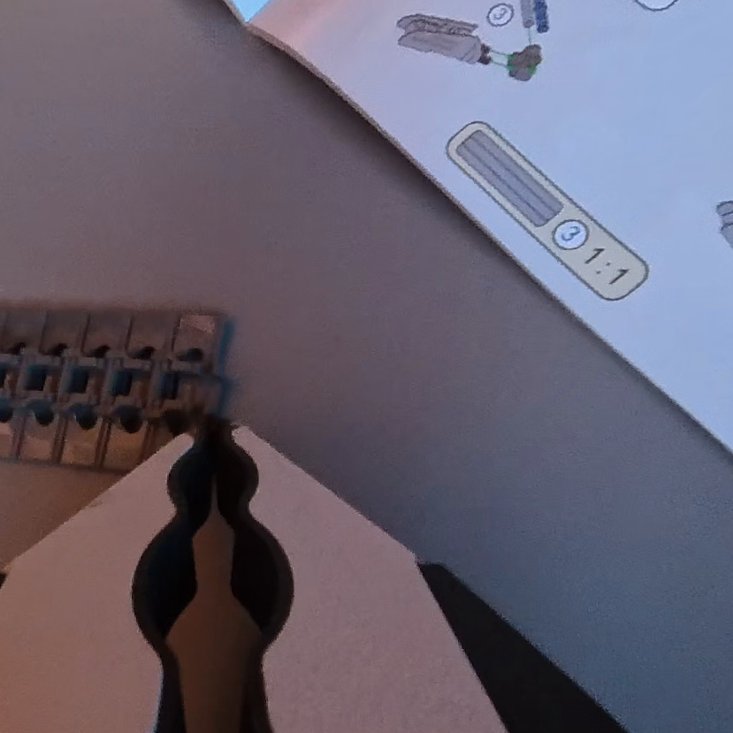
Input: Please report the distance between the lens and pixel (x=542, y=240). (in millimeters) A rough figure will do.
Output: Maybe 155 millimetres.
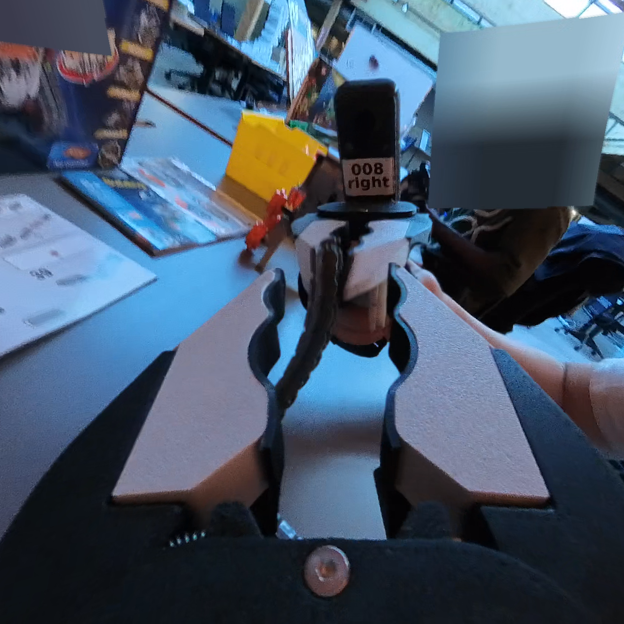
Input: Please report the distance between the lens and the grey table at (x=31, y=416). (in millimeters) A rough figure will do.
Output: Maybe 201 millimetres.
